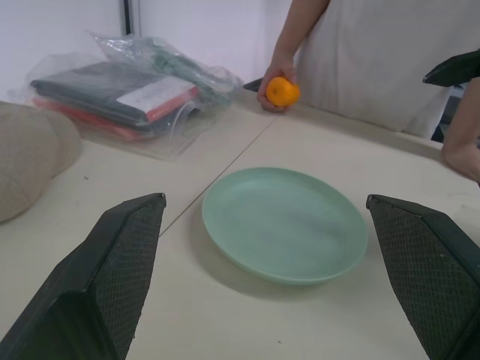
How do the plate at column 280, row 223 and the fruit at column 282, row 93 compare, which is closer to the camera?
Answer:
The plate, it seems.
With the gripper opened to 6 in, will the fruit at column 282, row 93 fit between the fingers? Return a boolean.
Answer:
true
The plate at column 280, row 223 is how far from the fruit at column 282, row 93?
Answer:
approx 374 mm
